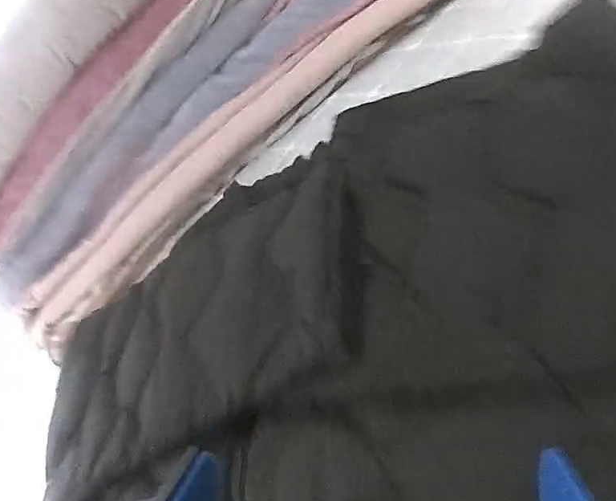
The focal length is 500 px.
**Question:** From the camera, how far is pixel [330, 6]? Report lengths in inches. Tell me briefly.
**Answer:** Pixel [330, 6] has a depth from the camera of 21.3 inches.

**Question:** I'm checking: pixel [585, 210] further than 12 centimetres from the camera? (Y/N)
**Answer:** Y

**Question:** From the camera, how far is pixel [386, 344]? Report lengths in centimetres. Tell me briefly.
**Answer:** The estimated depth of pixel [386, 344] from the camera is 22.0 centimetres.

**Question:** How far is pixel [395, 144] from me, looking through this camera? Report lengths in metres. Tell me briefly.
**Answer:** In this image, the depth of pixel [395, 144] is roughly 0.314 metres.

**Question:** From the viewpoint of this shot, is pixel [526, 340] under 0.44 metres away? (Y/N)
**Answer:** Y

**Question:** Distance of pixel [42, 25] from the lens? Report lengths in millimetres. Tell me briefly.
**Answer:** The distance from the camera to pixel [42, 25] is 506 millimetres.

